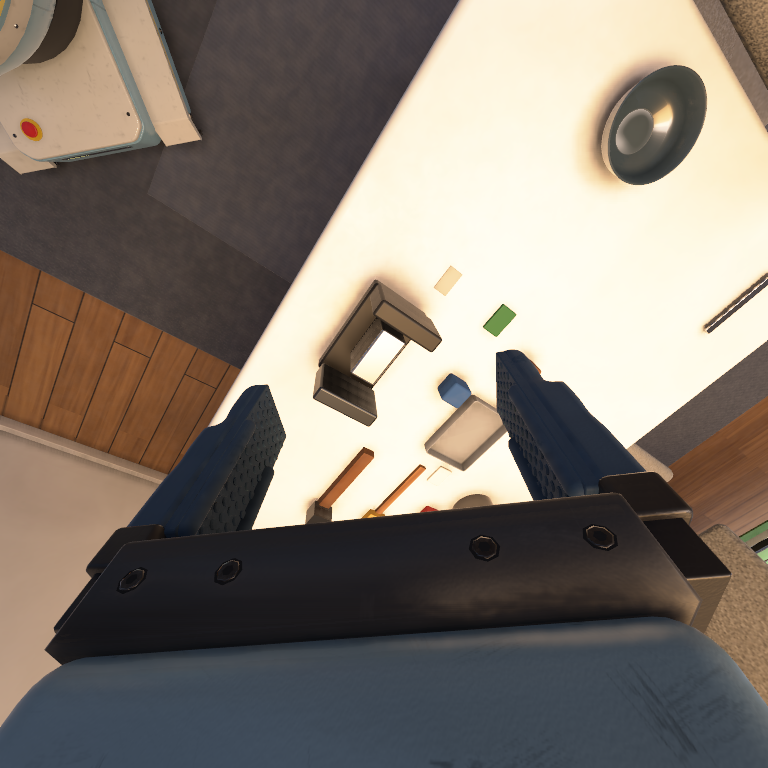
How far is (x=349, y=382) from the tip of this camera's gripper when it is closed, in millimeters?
520

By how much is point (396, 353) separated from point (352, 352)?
3.98 inches

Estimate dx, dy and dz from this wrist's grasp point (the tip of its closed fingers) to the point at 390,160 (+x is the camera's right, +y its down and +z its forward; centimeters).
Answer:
(1.0, -35.8, 40.9)

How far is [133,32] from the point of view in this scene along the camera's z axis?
2.895 ft

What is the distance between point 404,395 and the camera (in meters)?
0.799

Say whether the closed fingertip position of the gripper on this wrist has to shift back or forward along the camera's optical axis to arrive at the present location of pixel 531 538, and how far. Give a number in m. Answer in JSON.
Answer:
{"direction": "back", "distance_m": 0.096}

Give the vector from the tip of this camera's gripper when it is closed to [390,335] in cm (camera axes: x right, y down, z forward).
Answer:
(1.1, -8.5, 43.0)

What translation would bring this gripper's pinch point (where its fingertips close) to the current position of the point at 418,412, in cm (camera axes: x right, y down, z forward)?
(8.0, 6.1, 67.4)

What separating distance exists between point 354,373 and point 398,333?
102mm

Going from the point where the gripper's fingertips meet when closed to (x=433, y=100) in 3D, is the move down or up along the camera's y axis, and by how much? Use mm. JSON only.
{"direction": "up", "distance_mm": 426}

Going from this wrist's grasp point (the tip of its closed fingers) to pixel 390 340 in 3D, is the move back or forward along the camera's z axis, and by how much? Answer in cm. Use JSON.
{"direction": "forward", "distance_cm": 43.4}

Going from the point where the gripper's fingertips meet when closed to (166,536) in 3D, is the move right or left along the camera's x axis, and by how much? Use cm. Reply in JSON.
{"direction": "left", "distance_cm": 5.3}

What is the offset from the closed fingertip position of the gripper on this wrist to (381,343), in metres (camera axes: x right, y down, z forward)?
(-0.004, -0.072, 0.436)

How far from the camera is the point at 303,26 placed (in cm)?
98.9

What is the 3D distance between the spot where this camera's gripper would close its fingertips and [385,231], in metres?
0.535

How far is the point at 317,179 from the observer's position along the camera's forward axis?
3.878ft

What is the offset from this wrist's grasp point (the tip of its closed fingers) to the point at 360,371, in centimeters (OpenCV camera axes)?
(-4.0, -2.7, 46.0)

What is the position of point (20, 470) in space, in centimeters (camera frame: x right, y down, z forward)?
(-150.5, 35.8, 147.5)

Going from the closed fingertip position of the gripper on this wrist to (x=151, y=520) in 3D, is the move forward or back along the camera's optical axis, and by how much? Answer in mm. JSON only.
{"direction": "back", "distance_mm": 65}

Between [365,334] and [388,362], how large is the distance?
0.078m
